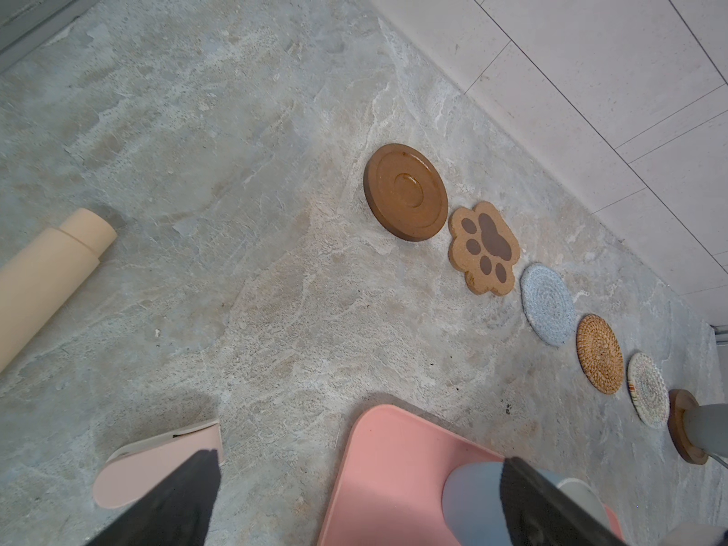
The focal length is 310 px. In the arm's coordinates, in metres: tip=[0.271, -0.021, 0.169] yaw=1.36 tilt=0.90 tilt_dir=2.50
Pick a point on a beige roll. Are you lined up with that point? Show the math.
Beige roll: pixel (9, 311)
Where the gripper would land if lowered vertically: (266, 420)
Offset right in the picture ≈ -0.147 m
Offset up in the picture ≈ 0.059 m
Picture right, in the arm's axes = (cos(yaw), sin(yaw)) = (cos(1.36), sin(1.36)) = (0.209, 0.978)
Picture up, in the arm's axes = (-sin(yaw), cos(yaw)) = (-0.978, 0.209)
Move = offset right × picture right + offset up × picture up = -0.147 × (0.209, 0.978) + 0.059 × (-0.978, 0.209) = (-0.088, -0.131) m
New position = tip + move = (0.271, -0.021) + (-0.088, -0.131) = (0.183, -0.152) m
Length of the move = √((-0.088)² + (-0.131)²) = 0.158 m
Lined up (within 0.02 m)? 0.158 ≥ 0.02, so no
